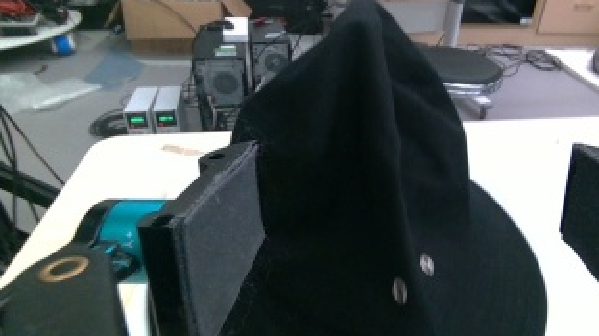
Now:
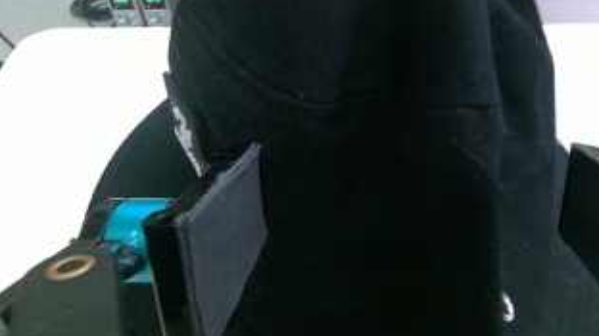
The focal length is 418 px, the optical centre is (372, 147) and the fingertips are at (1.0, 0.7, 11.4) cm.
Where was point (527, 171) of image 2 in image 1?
[445, 196]
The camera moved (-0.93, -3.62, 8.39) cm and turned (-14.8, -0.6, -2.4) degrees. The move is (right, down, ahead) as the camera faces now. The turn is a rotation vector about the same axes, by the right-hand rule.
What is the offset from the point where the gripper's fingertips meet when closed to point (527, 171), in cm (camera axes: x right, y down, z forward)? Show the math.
Match in image 1: (445, 196)
Lens distortion: small
Without the rotation = (445, 196) rotated by (14.8, 0.6, 2.4) degrees = (450, 91)
Parallax in y = 91 - 171 = -80 px
Pixels from centre = 91 - 147 = -56 px
Depth = (focal length × move down - pixels from centre × move ahead) / parallax = (418 × (-3.62) - (-56) × 8.39) / (-80) = (-1513.16 - (-469.84)) / (-80) = -1043.32 / (-80) = 13.0 cm
Right of the camera = (x - centre x) × depth / focal length = (527 - 372) × 13.0 / 418 = 4.8 cm
Down from the camera = (y - centre y) × depth / focal length = (171 - 147) × 13.0 / 418 = 0.7 cm
From the fingertips = (right, down, depth) - fingertips = (4.8, 0.7, 13.0) - (1.0, 0.7, 11.4) = (3.8, 0.0, 1.6) cm
If I closed now, would that point be between the fingertips? no
